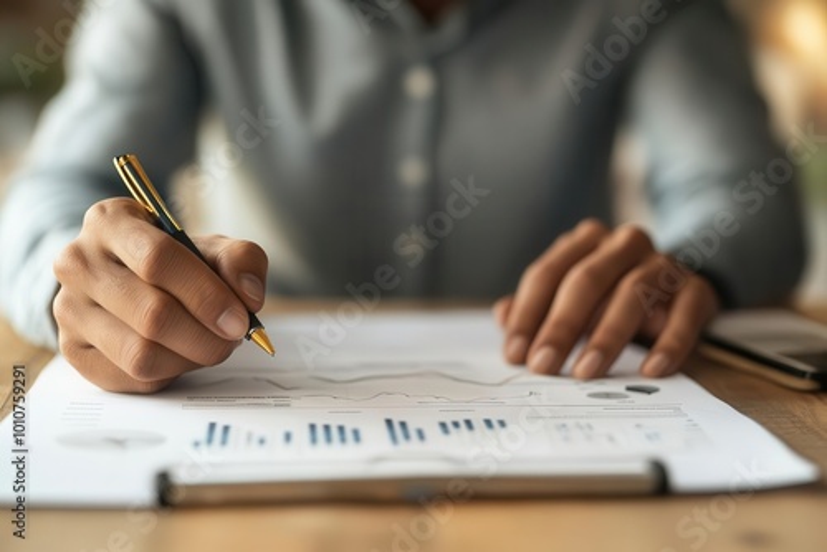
checking depth order, the surface at (417,460) or the surface at (73,344) nearer the camera?
Answer: the surface at (417,460)
checking depth order, the surface at (764,225) or the pen on desk seen at (174,228) nearer the camera?
Answer: the pen on desk seen at (174,228)
please estimate depth for the surface at (123,114)
Answer: 101.8 cm
I want to know how far the surface at (123,114) is from the pen on desk seen at (174,228).
Answer: 35.0 cm
